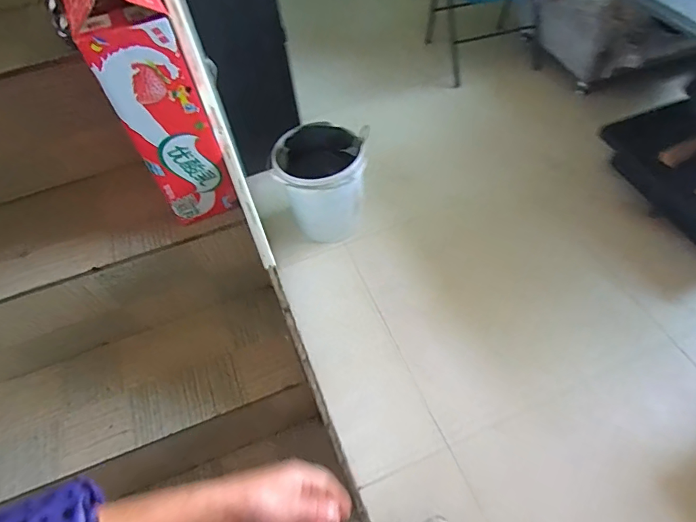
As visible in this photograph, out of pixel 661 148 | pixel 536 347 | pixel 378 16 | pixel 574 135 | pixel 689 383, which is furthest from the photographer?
pixel 378 16

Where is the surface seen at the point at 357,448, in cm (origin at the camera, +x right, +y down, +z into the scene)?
(2.9, 54.0, 127.5)

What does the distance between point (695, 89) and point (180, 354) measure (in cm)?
222.1

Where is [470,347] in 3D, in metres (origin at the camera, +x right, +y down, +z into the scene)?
(0.414, 0.293, 1.485)

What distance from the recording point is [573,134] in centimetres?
201.4

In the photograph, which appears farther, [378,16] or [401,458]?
[378,16]

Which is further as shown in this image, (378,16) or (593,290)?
(378,16)

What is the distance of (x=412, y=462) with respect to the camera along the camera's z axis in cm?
124.6

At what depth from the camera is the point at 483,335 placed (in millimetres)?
1524

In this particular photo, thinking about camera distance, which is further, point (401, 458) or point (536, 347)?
point (536, 347)

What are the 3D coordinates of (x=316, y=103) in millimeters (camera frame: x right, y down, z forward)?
(-129, -654, 1850)

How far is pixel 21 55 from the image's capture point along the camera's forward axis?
899 mm

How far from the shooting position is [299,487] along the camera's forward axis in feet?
1.438

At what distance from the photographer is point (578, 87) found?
7.094 ft

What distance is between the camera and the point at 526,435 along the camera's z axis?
1.223m

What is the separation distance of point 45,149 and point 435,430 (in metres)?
1.199

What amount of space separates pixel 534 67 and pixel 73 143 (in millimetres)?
2205

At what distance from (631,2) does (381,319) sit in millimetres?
1797

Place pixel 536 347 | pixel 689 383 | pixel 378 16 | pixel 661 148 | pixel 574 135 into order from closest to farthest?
pixel 689 383 < pixel 536 347 < pixel 661 148 < pixel 574 135 < pixel 378 16

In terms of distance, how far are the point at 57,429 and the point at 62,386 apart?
0.293 ft

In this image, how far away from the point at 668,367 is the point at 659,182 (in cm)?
74.4

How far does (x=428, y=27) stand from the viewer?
237.2 centimetres

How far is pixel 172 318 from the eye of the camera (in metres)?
0.978
